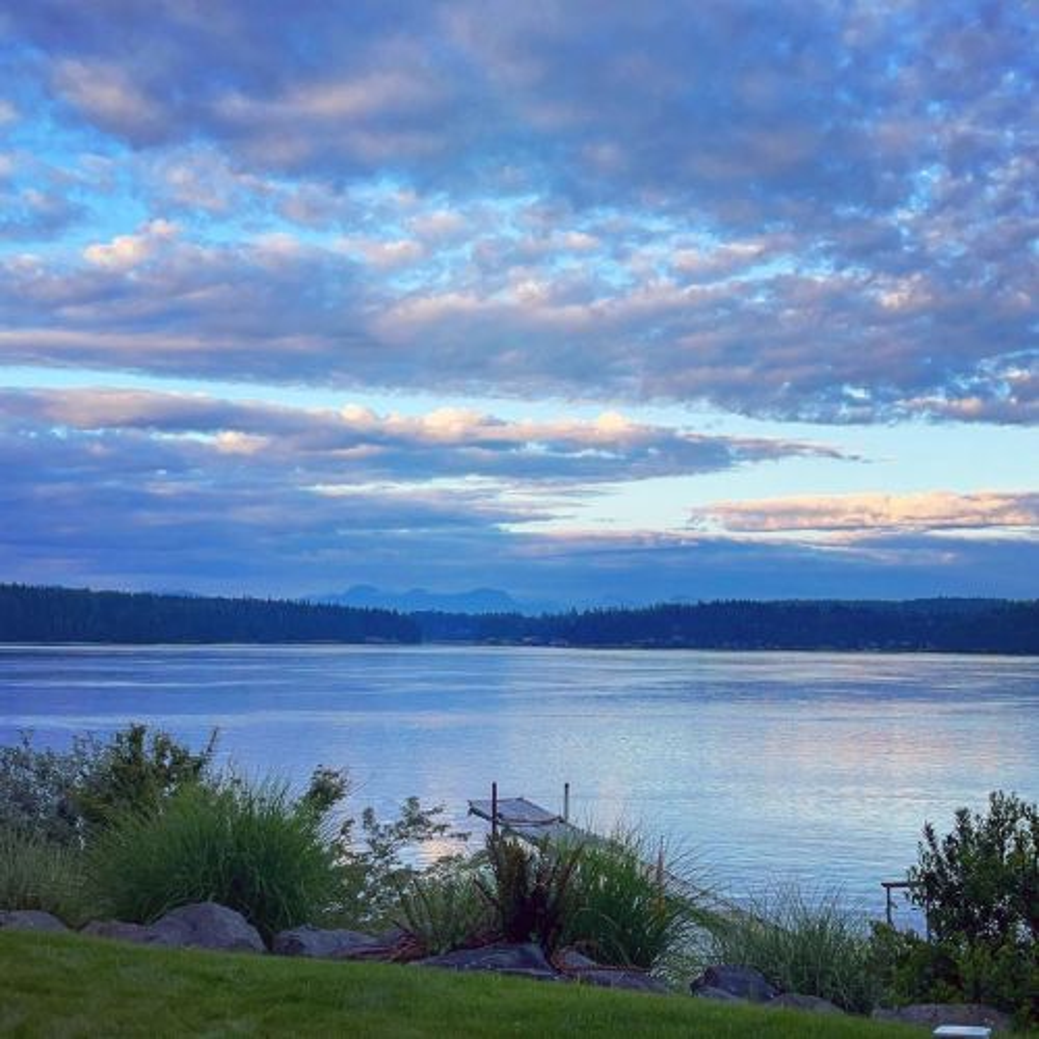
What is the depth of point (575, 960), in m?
9.984
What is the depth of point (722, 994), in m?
9.441
